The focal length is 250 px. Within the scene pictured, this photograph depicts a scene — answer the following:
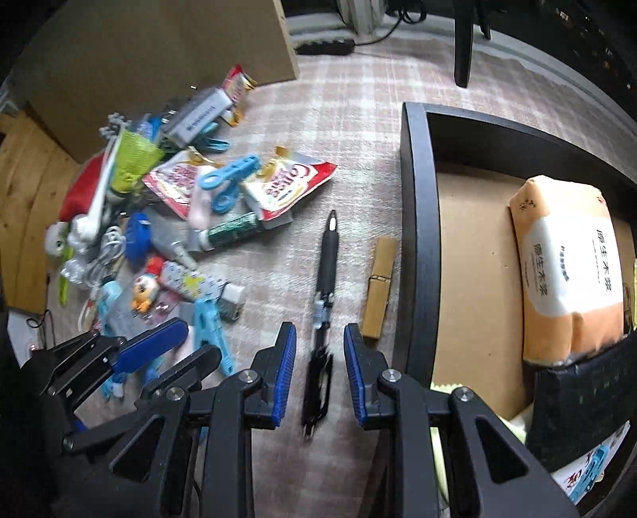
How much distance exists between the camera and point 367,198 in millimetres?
153

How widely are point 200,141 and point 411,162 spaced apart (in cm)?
17.8

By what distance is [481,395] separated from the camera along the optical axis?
111 millimetres

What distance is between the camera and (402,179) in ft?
0.48

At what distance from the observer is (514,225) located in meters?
0.13

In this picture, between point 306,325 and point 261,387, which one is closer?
point 261,387

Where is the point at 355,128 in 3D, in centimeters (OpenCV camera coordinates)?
(2.7, -10.5, 16.8)

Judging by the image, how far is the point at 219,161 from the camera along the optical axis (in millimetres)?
187

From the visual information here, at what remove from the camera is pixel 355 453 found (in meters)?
0.12

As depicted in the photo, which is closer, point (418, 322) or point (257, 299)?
point (418, 322)

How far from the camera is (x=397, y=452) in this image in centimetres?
4.8

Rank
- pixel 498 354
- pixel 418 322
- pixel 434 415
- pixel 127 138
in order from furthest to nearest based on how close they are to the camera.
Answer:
pixel 127 138 > pixel 498 354 > pixel 418 322 > pixel 434 415

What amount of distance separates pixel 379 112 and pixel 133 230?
0.23m

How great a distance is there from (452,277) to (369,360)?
76 millimetres

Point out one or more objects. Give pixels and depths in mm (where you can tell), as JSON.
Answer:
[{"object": "black pouch", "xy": [585, 395]}, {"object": "orange tissue pack", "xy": [565, 271]}, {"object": "wooden peg", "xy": [380, 295], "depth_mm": 128}, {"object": "black pen", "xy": [325, 287], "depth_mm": 139}, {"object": "black tray", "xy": [418, 247], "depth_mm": 97}]

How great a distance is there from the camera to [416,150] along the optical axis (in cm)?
10.5

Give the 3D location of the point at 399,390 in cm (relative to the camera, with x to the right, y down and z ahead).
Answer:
(2.7, 4.2, 7.2)

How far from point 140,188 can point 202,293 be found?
13.4 cm
